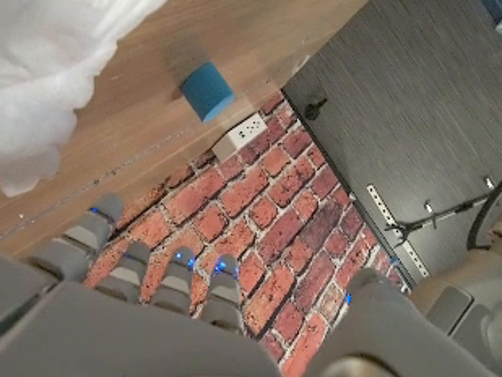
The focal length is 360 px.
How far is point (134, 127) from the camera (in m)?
0.335
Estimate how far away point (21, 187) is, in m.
0.206
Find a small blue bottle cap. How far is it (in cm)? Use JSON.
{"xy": [207, 88], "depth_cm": 32.9}
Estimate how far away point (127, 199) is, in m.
0.637
